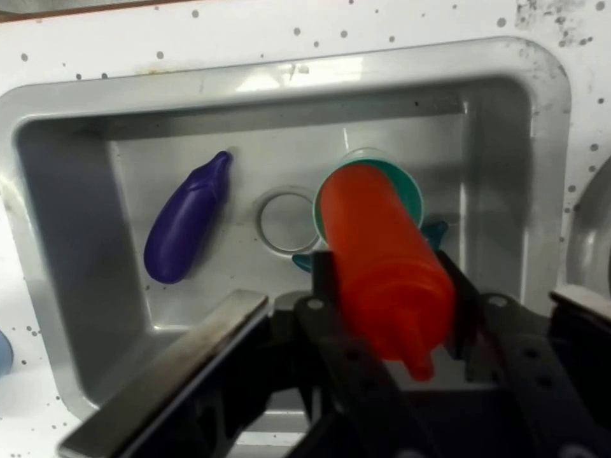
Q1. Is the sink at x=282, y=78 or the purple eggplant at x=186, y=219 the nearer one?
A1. the sink

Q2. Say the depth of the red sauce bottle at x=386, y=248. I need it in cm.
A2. roughly 14 centimetres

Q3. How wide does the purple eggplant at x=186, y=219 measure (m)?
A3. roughly 0.03 metres

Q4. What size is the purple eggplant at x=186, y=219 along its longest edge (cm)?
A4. roughly 9 centimetres

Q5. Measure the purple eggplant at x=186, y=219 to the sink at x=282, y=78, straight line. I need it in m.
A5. roughly 0.12 metres

